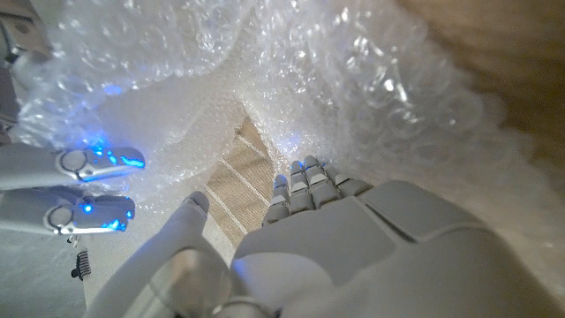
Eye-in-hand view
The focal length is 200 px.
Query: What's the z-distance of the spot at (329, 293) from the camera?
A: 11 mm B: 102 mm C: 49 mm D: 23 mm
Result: C
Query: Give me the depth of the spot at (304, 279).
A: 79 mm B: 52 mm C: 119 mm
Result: B
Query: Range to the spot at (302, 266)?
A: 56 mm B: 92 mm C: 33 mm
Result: A
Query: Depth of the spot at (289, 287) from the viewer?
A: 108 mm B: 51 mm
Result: B
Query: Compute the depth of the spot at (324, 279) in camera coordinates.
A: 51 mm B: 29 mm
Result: A
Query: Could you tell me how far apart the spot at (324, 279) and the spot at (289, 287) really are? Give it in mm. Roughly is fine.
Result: 9 mm.
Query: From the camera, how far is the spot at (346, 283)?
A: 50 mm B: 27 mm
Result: A
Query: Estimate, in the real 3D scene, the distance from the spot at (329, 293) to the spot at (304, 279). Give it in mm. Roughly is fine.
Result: 7 mm.
